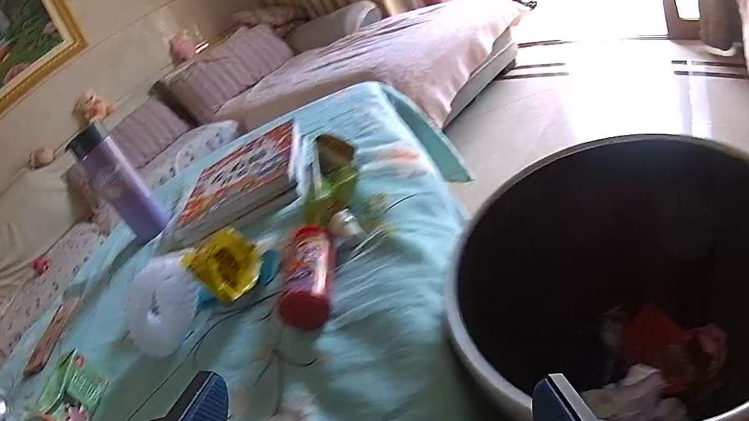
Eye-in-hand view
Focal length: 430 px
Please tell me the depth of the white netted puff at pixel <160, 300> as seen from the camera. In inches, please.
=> 11.3 in
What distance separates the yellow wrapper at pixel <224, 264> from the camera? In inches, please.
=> 11.2 in
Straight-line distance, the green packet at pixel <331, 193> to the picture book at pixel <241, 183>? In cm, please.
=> 16.4 cm
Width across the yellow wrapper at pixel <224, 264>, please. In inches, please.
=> 1.9 in
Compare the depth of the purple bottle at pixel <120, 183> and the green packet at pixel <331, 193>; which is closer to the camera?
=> the green packet
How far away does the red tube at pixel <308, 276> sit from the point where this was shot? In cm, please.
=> 24.8 cm
